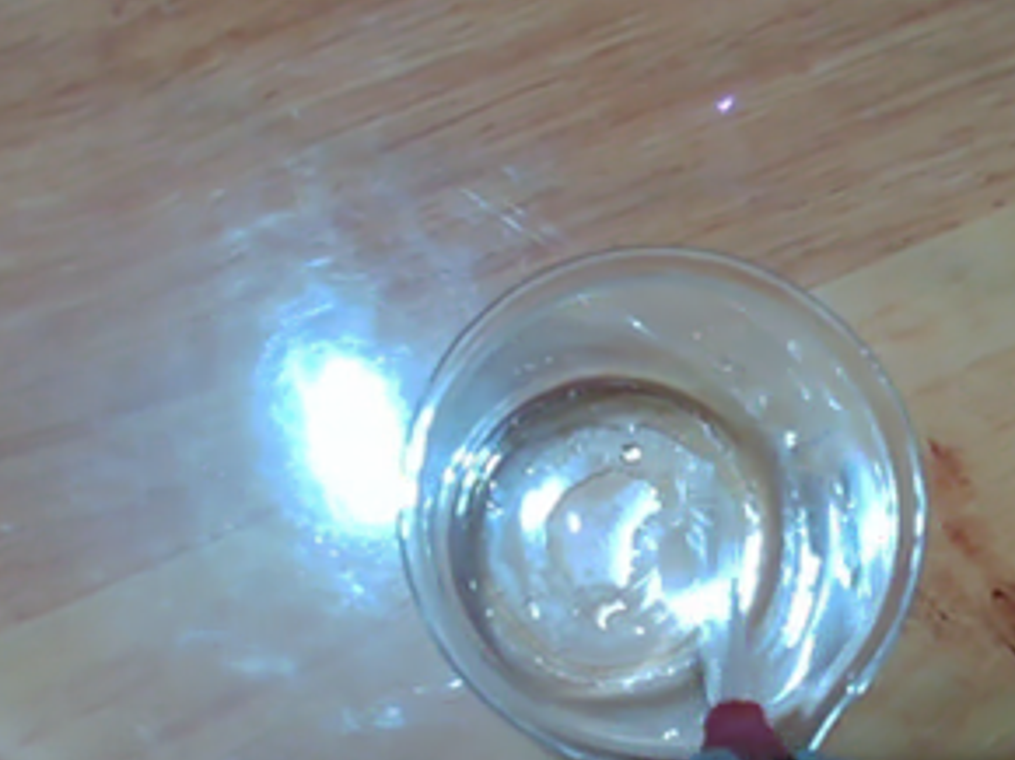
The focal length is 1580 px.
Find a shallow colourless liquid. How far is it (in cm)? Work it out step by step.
Position in the image: (617, 523)
Opposite edges: (453, 537), (775, 537)
Size in pixels = 775 - 453 = 322 px
True size ≈ 6.9 cm
Depth = focal length · true size / size in pixels = 1580 · 6.9 / 322 = 33.9 cm
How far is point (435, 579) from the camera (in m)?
0.333
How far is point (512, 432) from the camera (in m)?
0.337
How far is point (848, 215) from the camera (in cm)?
34.7
